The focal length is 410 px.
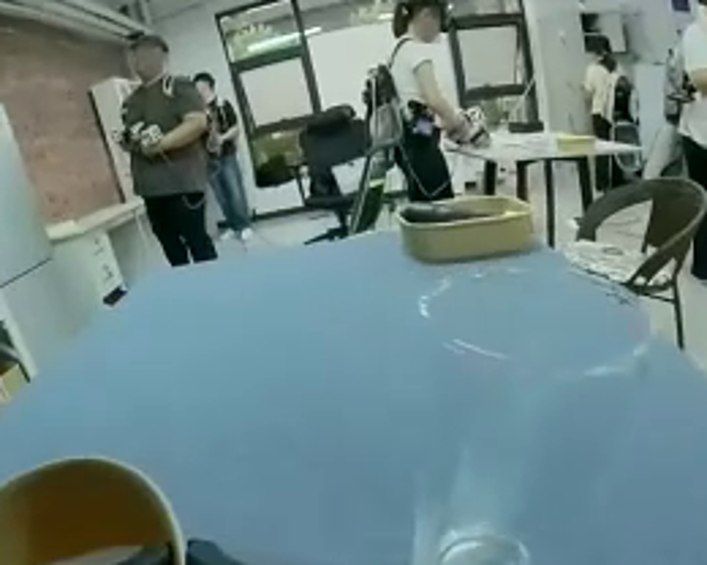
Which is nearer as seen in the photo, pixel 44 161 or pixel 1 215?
pixel 1 215

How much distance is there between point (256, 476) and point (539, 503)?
0.544 feet

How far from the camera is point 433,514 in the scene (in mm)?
214

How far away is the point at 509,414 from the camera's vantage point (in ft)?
0.951

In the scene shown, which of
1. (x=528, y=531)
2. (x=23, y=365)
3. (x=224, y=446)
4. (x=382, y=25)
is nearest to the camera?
(x=528, y=531)

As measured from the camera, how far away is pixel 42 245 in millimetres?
1677

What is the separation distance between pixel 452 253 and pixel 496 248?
5.7 cm

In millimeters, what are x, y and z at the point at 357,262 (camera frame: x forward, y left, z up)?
(609, -6, 29)

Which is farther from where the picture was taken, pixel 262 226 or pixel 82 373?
pixel 262 226

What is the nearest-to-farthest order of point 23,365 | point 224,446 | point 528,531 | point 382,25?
point 528,531
point 224,446
point 23,365
point 382,25

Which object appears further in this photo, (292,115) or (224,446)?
(292,115)

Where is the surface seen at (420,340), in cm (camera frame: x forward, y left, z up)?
(39.2, -6.1, -5.2)

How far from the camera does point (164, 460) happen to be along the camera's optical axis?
0.249 metres

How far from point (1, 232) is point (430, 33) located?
222.0cm

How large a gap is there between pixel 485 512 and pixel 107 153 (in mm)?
4394

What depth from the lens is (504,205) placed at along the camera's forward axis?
639 millimetres

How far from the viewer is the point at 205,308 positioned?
19.95 inches

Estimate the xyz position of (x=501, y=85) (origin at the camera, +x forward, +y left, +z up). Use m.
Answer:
(5.021, -1.843, 2.288)

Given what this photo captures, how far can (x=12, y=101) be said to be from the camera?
2.239 metres

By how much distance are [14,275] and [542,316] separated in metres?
1.986

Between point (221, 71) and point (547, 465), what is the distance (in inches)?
211.89

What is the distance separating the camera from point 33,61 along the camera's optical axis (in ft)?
8.315

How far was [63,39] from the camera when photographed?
9.816 feet
